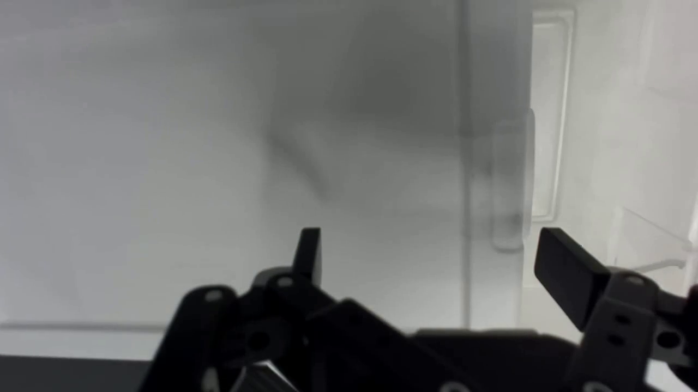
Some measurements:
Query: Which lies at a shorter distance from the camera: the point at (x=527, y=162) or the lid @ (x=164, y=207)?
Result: the point at (x=527, y=162)
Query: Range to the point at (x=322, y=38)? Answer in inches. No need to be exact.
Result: 7 in
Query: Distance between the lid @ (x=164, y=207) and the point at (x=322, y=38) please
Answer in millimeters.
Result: 121 mm
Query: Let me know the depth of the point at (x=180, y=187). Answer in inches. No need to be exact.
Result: 8 in
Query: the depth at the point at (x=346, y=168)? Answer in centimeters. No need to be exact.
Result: 19 cm
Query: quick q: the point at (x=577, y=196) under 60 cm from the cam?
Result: yep
